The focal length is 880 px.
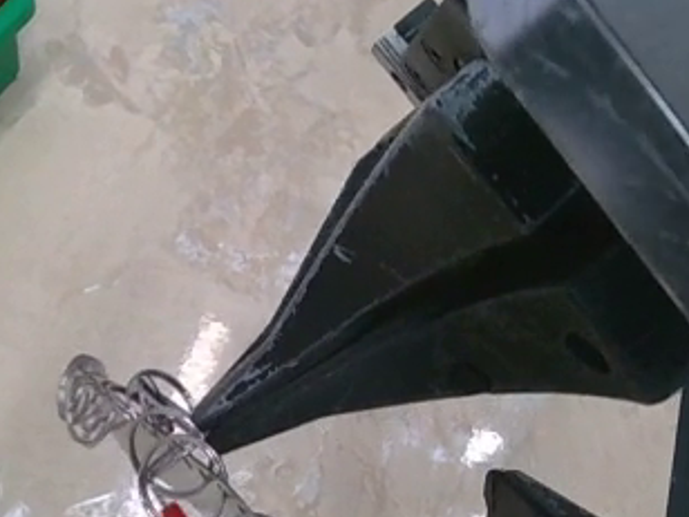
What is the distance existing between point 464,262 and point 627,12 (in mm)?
75

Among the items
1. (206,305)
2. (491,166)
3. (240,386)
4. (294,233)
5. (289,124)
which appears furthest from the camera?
(289,124)

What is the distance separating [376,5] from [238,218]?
19.3cm

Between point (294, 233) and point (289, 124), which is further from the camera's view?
point (289, 124)

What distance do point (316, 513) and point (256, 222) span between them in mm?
168

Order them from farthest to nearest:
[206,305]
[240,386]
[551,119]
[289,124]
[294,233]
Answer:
[289,124]
[294,233]
[206,305]
[240,386]
[551,119]

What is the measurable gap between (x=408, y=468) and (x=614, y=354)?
0.334 metres

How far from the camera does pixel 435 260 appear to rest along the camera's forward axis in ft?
0.464

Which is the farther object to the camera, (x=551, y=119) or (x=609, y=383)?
(x=609, y=383)

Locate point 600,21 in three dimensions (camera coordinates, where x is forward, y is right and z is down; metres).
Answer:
(0.066, 0.018, -0.017)

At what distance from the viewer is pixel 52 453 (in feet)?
1.344

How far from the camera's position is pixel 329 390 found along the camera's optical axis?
17.3 centimetres

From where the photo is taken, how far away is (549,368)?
0.138 m

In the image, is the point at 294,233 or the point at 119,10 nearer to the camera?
the point at 294,233

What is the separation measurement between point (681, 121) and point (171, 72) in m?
0.499

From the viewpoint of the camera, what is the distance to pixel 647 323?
4.68 inches

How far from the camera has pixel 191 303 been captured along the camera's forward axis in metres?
0.464

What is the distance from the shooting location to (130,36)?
21.48 inches

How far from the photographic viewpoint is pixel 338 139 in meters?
0.536

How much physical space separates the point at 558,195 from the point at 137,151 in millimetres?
417

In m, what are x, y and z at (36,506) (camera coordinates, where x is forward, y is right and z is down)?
(0.395, -0.146, 0.118)

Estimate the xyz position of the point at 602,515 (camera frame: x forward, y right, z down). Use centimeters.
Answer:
(44.9, 13.3, 13.3)

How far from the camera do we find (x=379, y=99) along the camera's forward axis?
55.7cm
